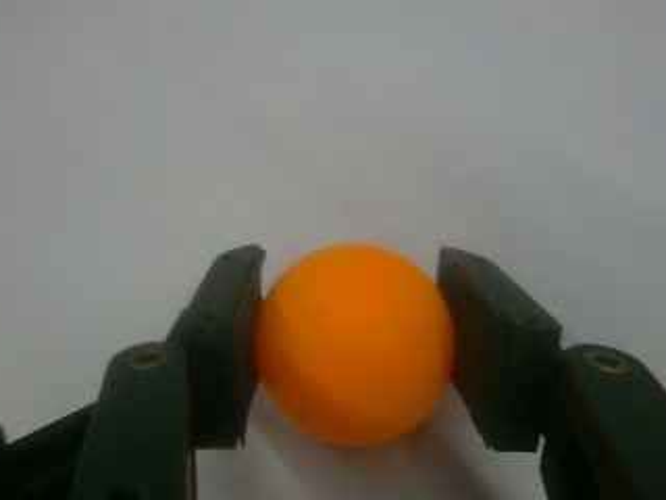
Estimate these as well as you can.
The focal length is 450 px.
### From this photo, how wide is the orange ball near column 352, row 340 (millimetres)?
roughly 35 millimetres

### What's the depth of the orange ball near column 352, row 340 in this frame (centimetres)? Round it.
Around 7 centimetres.

